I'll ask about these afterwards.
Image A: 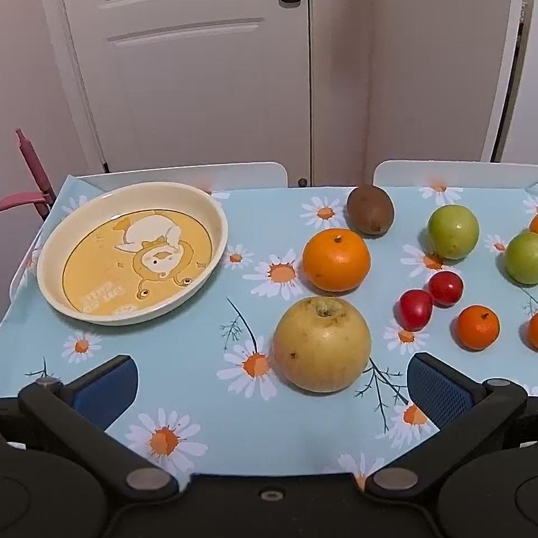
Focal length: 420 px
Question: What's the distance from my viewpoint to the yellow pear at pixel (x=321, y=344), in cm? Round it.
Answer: Approx. 28 cm

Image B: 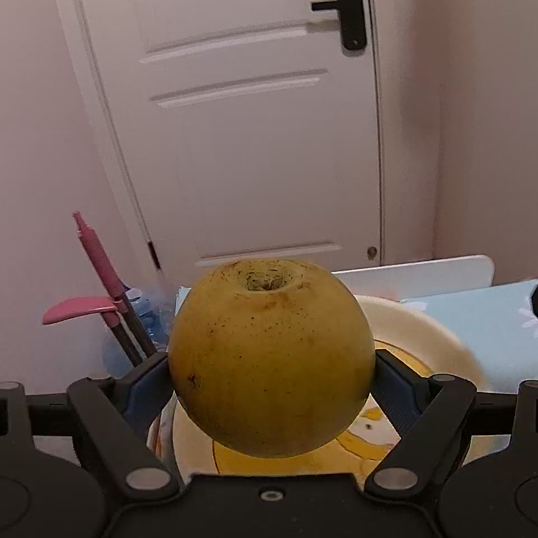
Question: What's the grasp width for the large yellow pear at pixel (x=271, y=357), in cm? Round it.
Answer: Approx. 7 cm

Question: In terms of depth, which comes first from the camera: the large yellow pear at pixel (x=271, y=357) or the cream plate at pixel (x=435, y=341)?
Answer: The large yellow pear

